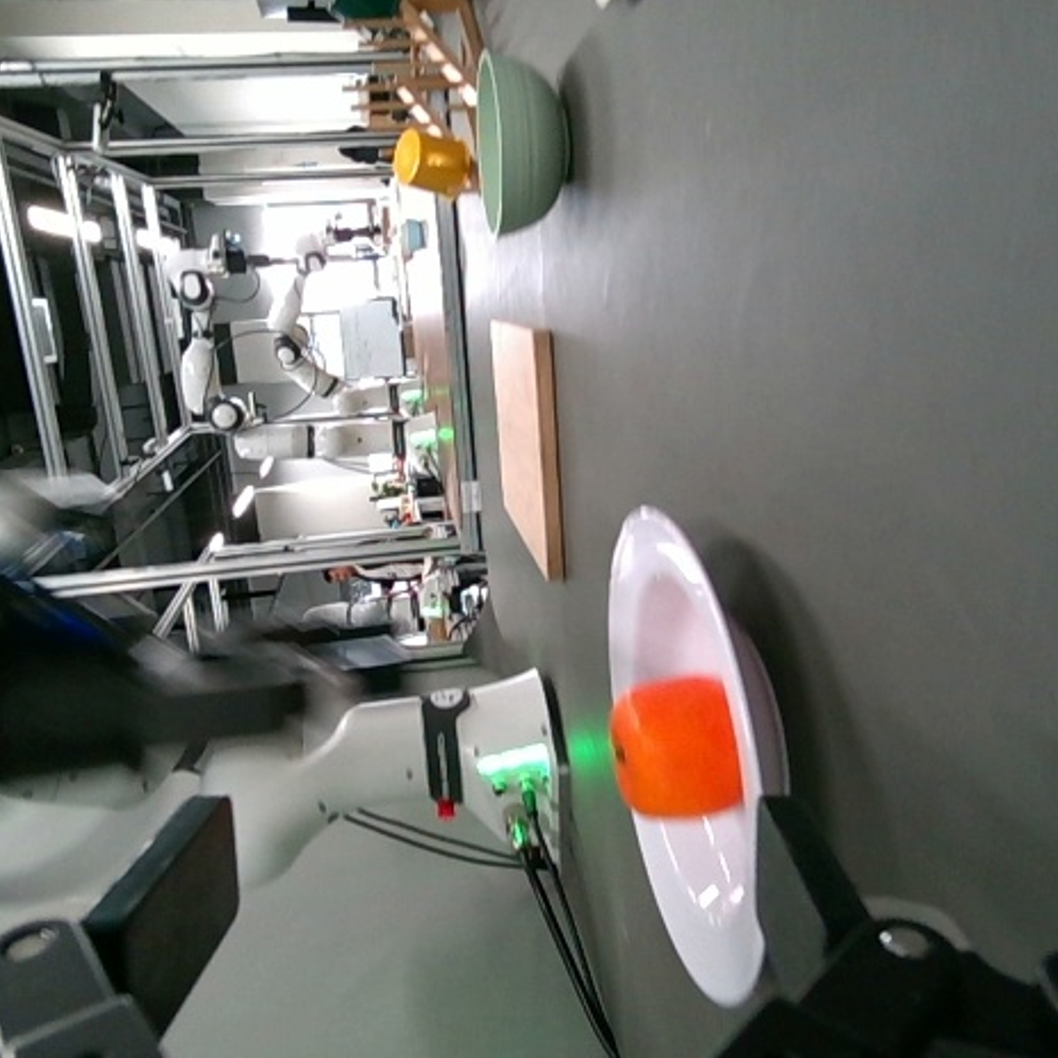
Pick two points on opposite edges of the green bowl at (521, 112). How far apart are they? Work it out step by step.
True span ≈ 11.1 cm
Opposite edges: (523, 64), (523, 226)
Apparent span = 226 - 64 = 162 px
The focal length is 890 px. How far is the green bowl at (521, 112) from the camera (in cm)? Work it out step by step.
Distance = focal length * true span / apparent span = 890 * 11.1 / 162 = 61.0 cm
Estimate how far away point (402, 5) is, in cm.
112.1
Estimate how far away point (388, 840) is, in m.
1.099
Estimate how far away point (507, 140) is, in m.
0.615
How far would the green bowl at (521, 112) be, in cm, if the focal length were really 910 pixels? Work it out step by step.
Distance = focal length * true span / apparent span = 910 * 11.1 / 162 = 62.4 cm
